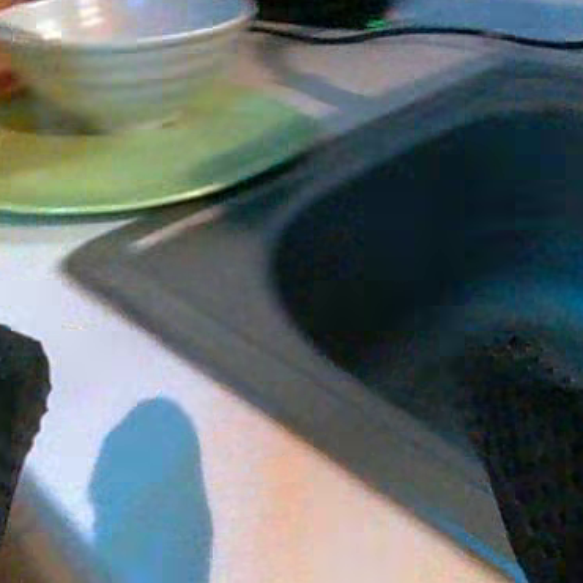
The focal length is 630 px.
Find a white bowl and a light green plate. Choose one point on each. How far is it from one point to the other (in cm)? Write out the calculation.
White bowl: pixel (122, 44), depth ≈ 32.2 cm
Light green plate: pixel (118, 158), depth ≈ 35.5 cm
Offset across the image ≈ 5.1 cm
Depth offset = 35.5 − 32.2 = 3.3 cm
Total distance = √(offset across the image² + depth offset²) = √(5.1² + 3.3²) = 6.1 cm
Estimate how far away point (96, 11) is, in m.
0.429
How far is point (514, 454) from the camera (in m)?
0.085
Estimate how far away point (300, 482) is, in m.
0.175
